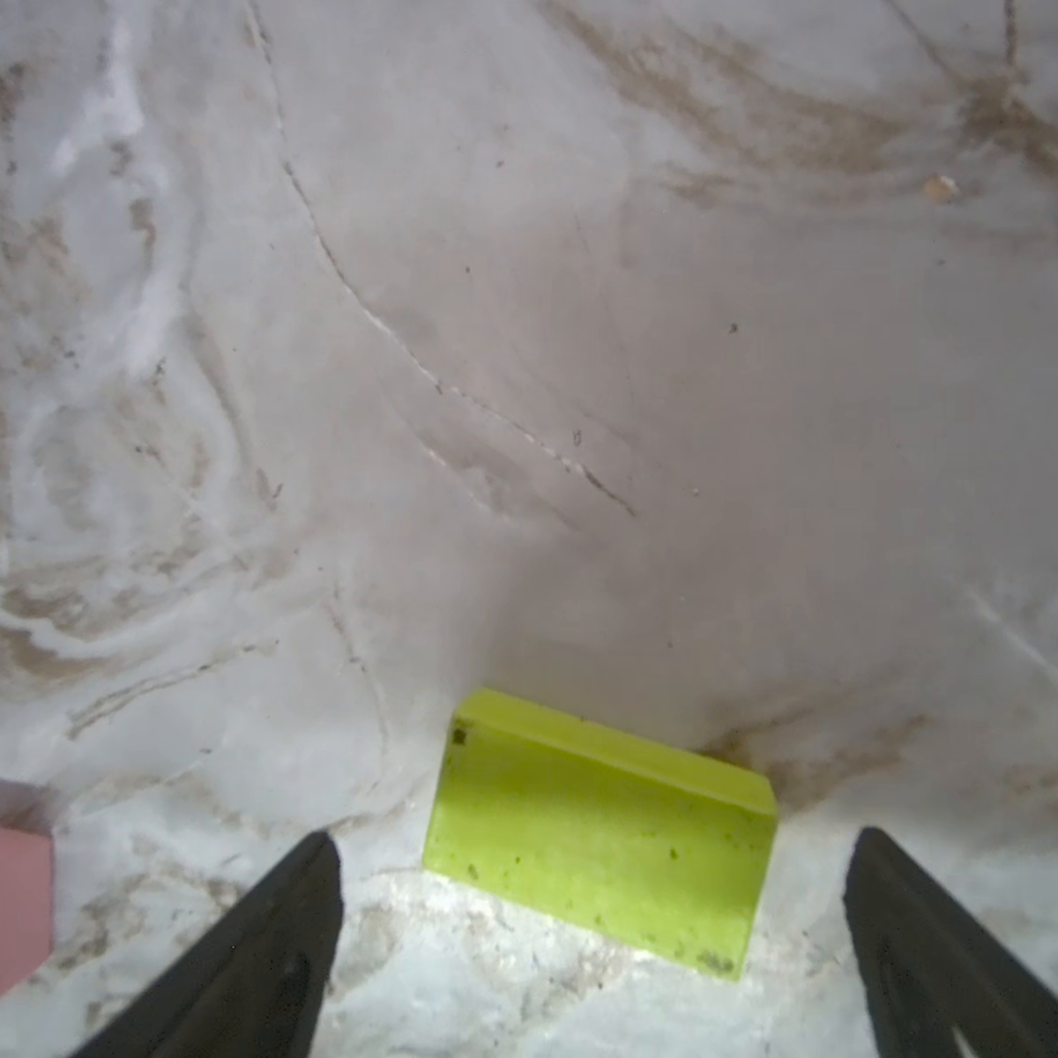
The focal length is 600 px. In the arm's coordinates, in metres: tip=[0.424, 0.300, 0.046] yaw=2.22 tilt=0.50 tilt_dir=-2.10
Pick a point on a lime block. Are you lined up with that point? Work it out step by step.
Lime block: at (596, 852)
Where the gripper would land: (601, 826)
Gap right in the image ≈ -0.001 m
Gap up in the image ≈ -0.004 m
Image right, in the arm's axes = (cos(yaw), sin(yaw)) = (cos(2.22), sin(2.22)) = (-0.605, 0.797)
Image up, in the arm's axes = (-sin(yaw), cos(yaw)) = (-0.797, -0.605)
Move = gap right * image right + gap up * image up = -0.001 * (-0.605, 0.797) + (-0.004) * (-0.797, -0.605) = (0.004, 0.002) m
Target = tip + move = (0.424, 0.300) + (0.004, 0.002) = (0.428, 0.302) m
Distance to move = sqrt(0.004^2 + 0.002^2) = 0.004 m
Lined up (within 0.02 m)? 0.004 < 0.02, so yes
